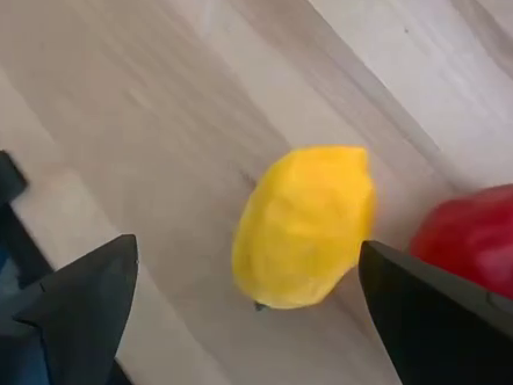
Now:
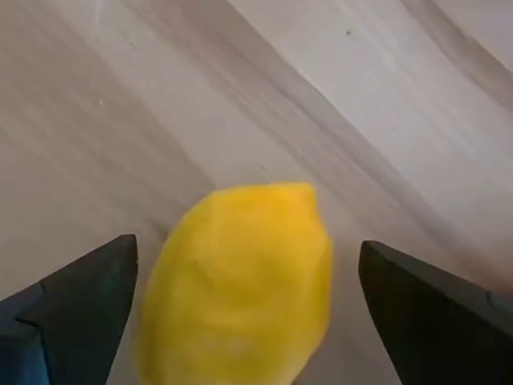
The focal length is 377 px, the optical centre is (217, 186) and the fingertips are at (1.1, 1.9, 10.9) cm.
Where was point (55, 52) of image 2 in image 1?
[173, 41]
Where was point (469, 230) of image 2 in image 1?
[481, 181]
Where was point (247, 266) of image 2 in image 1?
[317, 199]
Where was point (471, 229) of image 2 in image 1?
[483, 180]
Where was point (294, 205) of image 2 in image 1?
[351, 161]
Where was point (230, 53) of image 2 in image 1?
[308, 44]
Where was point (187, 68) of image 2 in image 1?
[273, 55]
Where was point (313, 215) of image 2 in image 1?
[364, 169]
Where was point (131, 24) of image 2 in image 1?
[232, 19]
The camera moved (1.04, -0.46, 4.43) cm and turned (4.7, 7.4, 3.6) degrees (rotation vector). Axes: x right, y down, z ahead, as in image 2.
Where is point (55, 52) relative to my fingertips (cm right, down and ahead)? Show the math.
In image 1: (173, 41)
Lens distortion: small
Corrected for the turn = (173, 41) rotated by (-4.7, -7.4, -3.6) degrees = (116, 77)
Disparity in x = 116 − 55 = 61 px
Pixels from centre = 116 − 217 = -101 px
Depth = (focal length × move right − pixels from centre × move ahead) / disparity = (377 × 1.04 − (-101) × 4.43) / 61 = (392.08 − (-447.43)) / 61 = 839.51 / 61 = 13.8 cm
Right of the camera = (x − centre x) × depth / focal length = (55 − 217) × 13.8 / 377 = -5.9 cm
Down from the camera = (y − centre y) × depth / focal length = (52 − 186) × 13.8 / 377 = -4.9 cm
From the fingertips = (right, down, depth) − fingertips = (-5.9, -4.9, 13.8) − (1.1, 1.9, 10.9) = (-7.0, -6.8, 2.9) cm
Would the fingertips close on that exact spot? no
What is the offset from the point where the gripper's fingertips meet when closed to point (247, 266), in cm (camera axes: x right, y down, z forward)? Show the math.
In image 1: (317, 199)
Lens distortion: small
Corrected for the turn = (317, 199) rotated by (-4.7, -7.4, -3.6) degrees = (268, 225)
Disparity in y = 225 − 266 = -41 px
Pixels from centre = 225 − 186 = 39 px
Depth = (focal length × move down − pixels from centre × move ahead) / disparity = (377 × (-0.46) − 39 × 4.43) / (-41) = (-173.42 − 172.77) / (-41) = -346.19 / (-41) = 8.4 cm
Right of the camera = (x − centre x) × depth / focal length = (247 − 217) × 8.4 / 377 = 0.7 cm
Down from the camera = (y − centre y) × depth / focal length = (266 − 186) × 8.4 / 377 = 1.8 cm
From the fingertips = (right, down, depth) − fingertips = (0.7, 1.8, 8.4) − (1.1, 1.9, 10.9) = (-0.4, -0.1, -2.5) cm
Would the fingertips close on that exact spot? yes
